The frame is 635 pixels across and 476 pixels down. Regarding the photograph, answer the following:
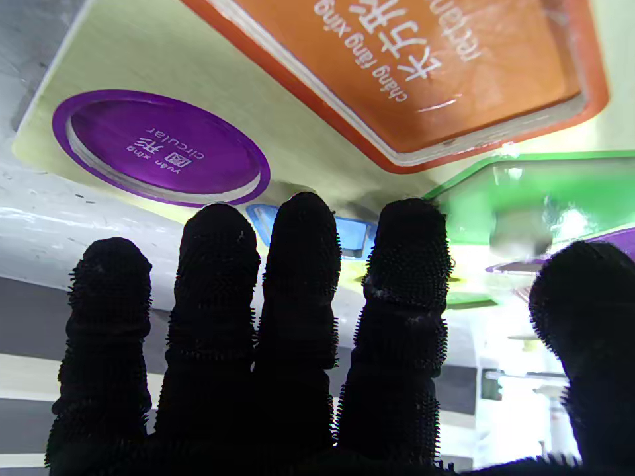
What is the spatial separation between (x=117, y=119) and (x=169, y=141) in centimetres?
1.1

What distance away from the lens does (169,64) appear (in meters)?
0.056

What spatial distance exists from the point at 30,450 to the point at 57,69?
0.403m

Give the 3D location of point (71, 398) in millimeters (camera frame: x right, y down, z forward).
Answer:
(-60, 39, 80)

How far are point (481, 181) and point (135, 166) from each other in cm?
8.2

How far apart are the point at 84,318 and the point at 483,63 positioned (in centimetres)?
9.7

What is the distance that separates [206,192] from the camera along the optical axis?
0.323 ft

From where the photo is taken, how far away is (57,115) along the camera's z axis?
2.71 inches

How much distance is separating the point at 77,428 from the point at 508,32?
0.358ft

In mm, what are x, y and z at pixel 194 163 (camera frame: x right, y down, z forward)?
(-30, -18, 84)

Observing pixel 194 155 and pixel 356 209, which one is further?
pixel 356 209

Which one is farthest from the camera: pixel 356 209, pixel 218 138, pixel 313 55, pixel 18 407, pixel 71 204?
pixel 18 407

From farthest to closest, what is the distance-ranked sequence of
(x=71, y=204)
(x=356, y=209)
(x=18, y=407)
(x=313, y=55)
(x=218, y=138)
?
(x=18, y=407) → (x=71, y=204) → (x=356, y=209) → (x=218, y=138) → (x=313, y=55)

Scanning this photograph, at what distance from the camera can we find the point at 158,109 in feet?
0.218

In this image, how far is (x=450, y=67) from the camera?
5.5 cm

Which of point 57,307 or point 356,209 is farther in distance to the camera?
point 57,307

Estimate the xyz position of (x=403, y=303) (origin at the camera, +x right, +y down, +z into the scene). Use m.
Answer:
(0.019, 0.015, 0.087)

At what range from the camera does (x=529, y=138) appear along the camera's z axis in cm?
6.9

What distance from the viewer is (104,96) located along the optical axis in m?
0.063

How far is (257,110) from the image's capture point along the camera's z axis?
0.066 m

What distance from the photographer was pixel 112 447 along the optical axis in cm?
7.4

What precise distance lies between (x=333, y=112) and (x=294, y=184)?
2.9 centimetres

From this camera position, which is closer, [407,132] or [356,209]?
[407,132]
